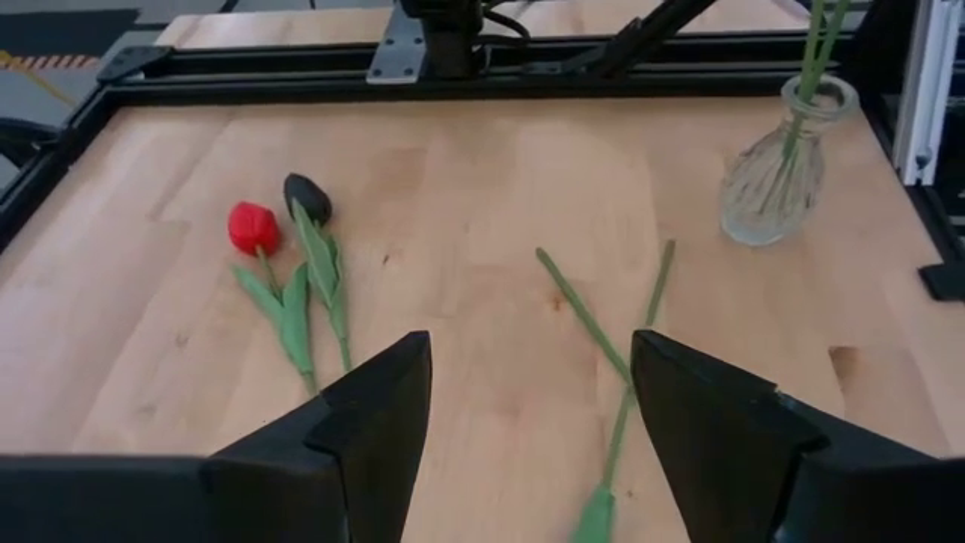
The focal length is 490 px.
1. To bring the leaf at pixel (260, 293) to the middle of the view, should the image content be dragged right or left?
right
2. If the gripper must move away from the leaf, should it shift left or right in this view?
right
